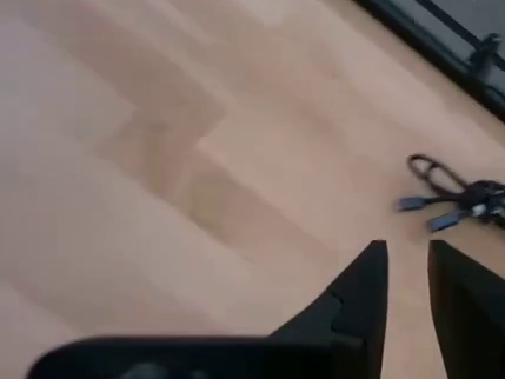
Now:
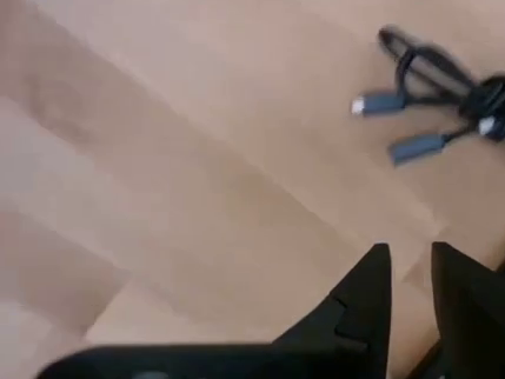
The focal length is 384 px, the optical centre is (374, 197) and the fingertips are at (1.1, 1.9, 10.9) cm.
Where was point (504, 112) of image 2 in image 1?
[487, 200]
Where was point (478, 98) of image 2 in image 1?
[471, 192]
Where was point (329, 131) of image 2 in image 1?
[378, 224]
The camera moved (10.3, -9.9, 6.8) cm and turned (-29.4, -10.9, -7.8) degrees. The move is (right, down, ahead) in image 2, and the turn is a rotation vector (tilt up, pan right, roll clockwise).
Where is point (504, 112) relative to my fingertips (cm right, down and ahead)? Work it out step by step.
Match in image 1: (487, 200)
Lens distortion: small
With the camera's turn undone = (487, 200) rotated by (29.4, 10.9, 7.8) degrees = (610, 1)
Shift in y = 1 − 112 = -111 px
Pixels from centre = 1 − 197 = -196 px
Depth = (focal length × move down − pixels from centre × move ahead) / shift = (384 × (-9.9) − (-196) × 6.8) / (-111) = (-3801.6 − (-1332.8)) / (-111) = -2468.8 / (-111) = 22.2 cm
Right of the camera = (x − centre x) × depth / focal length = (504 − 374) × 22.2 / 384 = 7.5 cm
Down from the camera = (y − centre y) × depth / focal length = (112 − 197) × 22.2 / 384 = -4.9 cm
From the fingertips = (right, down, depth) − fingertips = (7.5, -4.9, 22.2) − (1.1, 1.9, 10.9) = (6.4, -6.8, 11.3) cm
Is that point where the fingertips would close? no
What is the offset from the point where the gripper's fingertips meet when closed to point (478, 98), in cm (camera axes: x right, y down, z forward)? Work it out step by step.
Match in image 1: (471, 192)
Lens distortion: small
With the camera's turn undone = (471, 192) rotated by (29.4, 10.9, 7.8) degrees = (592, -12)
Shift in x = 592 − 478 = 114 px
Pixels from centre = 592 − 374 = 218 px
Depth = (focal length × move right − pixels from centre × move ahead) / shift = (384 × 10.3 − 218 × 6.8) / 114 = (3955.2 − 1482.4) / 114 = 2472.8 / 114 = 21.7 cm
Right of the camera = (x − centre x) × depth / focal length = (478 − 374) × 21.7 / 384 = 5.9 cm
Down from the camera = (y − centre y) × depth / focal length = (98 − 197) × 21.7 / 384 = -5.6 cm
From the fingertips = (right, down, depth) − fingertips = (5.9, -5.6, 21.7) − (1.1, 1.9, 10.9) = (4.8, -7.5, 10.8) cm
Is that point where the fingertips would close? no
